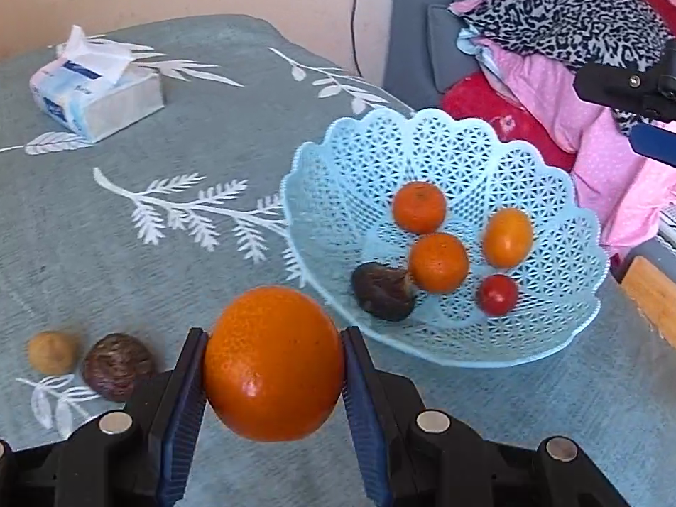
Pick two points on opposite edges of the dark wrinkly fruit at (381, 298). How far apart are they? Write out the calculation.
Actual span ≈ 3.0 cm
Edges: (377, 316), (389, 266)
Span in pixels = √((389 − 377)² + (316 − 266)²) = 51 px
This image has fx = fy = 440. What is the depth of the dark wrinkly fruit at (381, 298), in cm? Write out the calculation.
Distance = focal length × actual span ÷ span in pixels = 440 × 3.0 ÷ 51 = 25.9 cm
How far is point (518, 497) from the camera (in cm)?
5.9
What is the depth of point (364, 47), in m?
1.559
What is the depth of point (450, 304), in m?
0.263
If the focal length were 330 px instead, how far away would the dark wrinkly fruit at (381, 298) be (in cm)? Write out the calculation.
Distance = focal length × actual span ÷ span in pixels = 330 × 3.0 ÷ 51 = 19.4 cm
